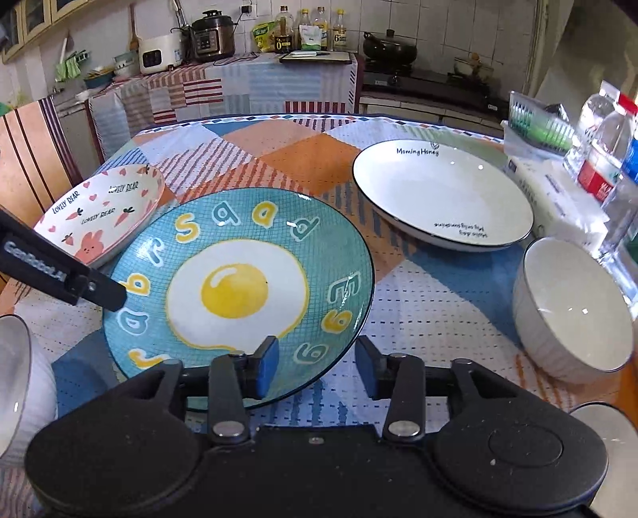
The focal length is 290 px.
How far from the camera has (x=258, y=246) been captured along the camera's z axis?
252mm

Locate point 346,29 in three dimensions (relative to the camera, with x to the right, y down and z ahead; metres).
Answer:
(0.156, -1.251, 1.115)

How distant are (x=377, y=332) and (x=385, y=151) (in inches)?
9.21

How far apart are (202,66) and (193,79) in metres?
0.08

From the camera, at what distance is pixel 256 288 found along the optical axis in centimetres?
22.3

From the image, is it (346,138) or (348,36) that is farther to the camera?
(348,36)

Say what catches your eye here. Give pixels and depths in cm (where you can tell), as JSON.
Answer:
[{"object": "tissue pack", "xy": [558, 199], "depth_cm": 24.1}, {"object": "wooden chair", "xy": [36, 148]}, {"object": "patchwork cloth", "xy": [303, 152], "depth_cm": 38.7}, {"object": "plastic box", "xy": [534, 120], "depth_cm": 30.9}, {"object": "white bowl", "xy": [570, 311], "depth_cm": 17.3}, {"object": "pink bunny-and-carrot plate", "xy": [104, 211], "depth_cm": 30.1}]

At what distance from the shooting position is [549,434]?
44 millimetres

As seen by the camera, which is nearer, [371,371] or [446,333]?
[371,371]

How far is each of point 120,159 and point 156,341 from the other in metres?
0.42

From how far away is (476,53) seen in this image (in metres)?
0.99

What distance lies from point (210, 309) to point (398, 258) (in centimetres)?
16.1

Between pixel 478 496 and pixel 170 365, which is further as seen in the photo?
pixel 170 365

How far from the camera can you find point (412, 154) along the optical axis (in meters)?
0.35

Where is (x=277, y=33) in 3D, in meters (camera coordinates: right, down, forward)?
(-0.189, -1.213, 1.105)

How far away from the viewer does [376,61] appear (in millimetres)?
1098

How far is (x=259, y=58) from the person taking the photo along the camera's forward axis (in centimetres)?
102.9

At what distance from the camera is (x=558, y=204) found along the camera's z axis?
23.5 cm
